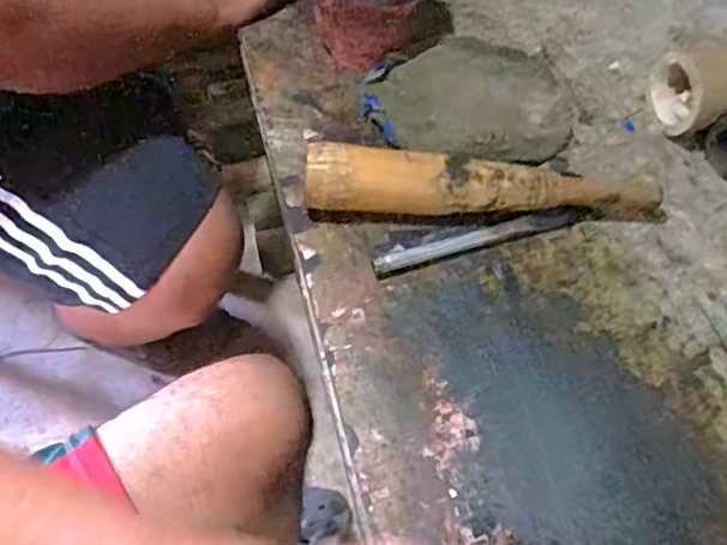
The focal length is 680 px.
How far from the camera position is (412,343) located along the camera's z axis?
1.579 feet

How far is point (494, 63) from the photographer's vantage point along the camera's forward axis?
60.8 cm

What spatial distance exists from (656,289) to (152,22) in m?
0.480

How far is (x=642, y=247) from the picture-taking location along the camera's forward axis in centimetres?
54.2

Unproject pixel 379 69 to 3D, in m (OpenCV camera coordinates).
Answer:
(0.015, -0.184, 0.613)

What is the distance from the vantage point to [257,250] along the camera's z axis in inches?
43.85

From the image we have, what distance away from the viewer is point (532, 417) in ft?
1.514

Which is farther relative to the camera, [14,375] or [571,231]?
[14,375]

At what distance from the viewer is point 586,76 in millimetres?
643

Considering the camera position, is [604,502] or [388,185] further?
[388,185]

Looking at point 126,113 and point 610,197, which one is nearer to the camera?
point 610,197

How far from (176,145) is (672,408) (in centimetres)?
49.2

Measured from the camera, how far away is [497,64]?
608 mm

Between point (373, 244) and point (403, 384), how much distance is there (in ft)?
0.390

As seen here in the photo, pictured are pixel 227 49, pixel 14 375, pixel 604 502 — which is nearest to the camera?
pixel 604 502

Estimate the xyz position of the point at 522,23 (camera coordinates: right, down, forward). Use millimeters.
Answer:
(159, -250, 677)

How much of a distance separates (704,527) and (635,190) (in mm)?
250

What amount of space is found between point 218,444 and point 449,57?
390mm

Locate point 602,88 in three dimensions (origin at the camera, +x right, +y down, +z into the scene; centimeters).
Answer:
(22.6, -17.4, 63.7)

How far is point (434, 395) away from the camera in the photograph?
1.516 ft

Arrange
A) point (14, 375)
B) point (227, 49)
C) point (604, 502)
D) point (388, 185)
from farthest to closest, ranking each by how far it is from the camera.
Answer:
point (14, 375), point (227, 49), point (388, 185), point (604, 502)

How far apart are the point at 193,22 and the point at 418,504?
468mm

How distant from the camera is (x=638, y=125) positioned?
61.3 cm
